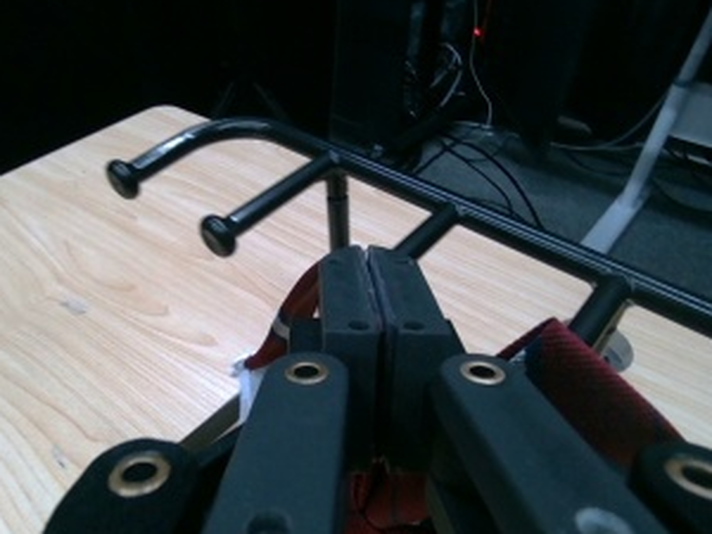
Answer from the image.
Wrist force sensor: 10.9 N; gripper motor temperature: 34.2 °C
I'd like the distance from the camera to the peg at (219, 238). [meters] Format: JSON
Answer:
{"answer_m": 0.14}
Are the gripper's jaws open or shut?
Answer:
Shut, or very nearly
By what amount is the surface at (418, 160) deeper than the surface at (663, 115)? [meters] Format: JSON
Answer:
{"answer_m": 0.41}
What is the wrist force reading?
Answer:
The wrist force sensor reads 10.9 N.
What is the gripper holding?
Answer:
No object can be seen between its fingertips, though dark red fabric is close beside them.
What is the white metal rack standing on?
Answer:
The metal rack is black, not white, and it is on a light wood tabletop.
